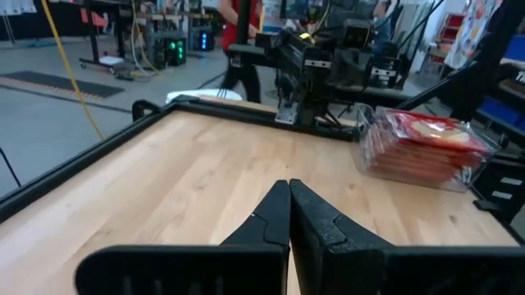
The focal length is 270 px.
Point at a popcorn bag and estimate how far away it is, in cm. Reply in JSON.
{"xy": [423, 150], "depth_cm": 49.8}
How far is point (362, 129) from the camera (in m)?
0.62
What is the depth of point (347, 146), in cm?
67.1
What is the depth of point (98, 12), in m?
3.80
